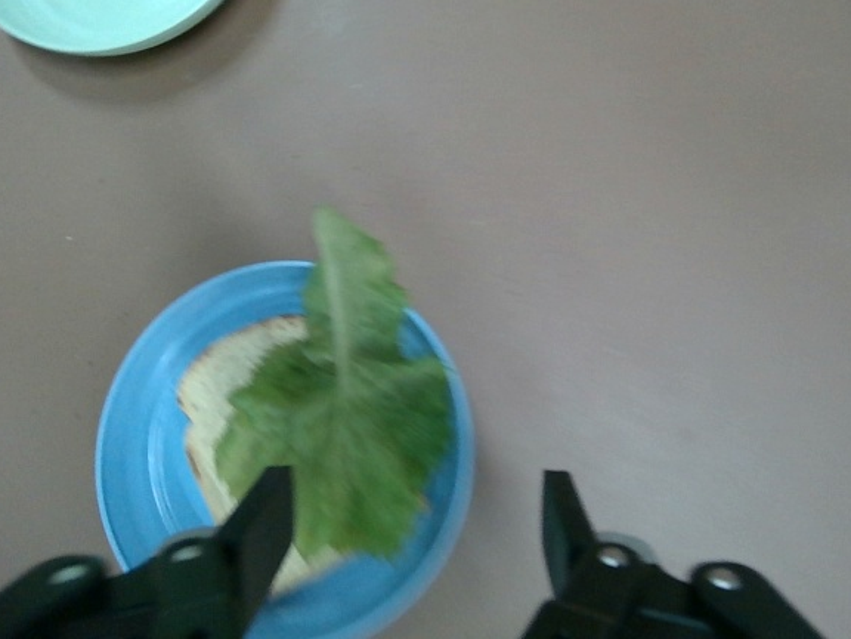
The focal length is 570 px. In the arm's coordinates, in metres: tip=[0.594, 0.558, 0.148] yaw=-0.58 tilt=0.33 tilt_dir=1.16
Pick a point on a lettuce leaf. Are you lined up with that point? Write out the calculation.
Lettuce leaf: pixel (334, 408)
Where the gripper would land: (451, 456)
Error right in the picture: about -0.056 m
Error up in the picture: about 0.024 m
Picture right, in the arm's axes = (cos(yaw), sin(yaw)) = (cos(-0.58), sin(-0.58)) = (0.836, -0.548)
Picture up, in the arm's axes = (-sin(yaw), cos(yaw)) = (0.548, 0.836)
Move = error right * picture right + error up * picture up = -0.056 * (0.836, -0.548) + 0.024 * (0.548, 0.836) = (-0.034, 0.051) m
Target = tip + move = (0.594, 0.558) + (-0.034, 0.051) = (0.560, 0.609) m
Distance to move = sqrt((-0.034)^2 + 0.051^2) = 0.061 m
Lined up (within 0.02 m)? 0.061 >= 0.02, so no
